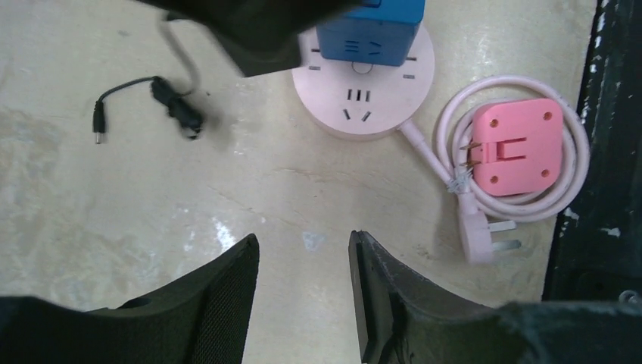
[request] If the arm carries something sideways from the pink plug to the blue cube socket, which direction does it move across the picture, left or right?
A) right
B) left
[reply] B
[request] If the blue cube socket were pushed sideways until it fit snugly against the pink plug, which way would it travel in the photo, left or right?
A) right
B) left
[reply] A
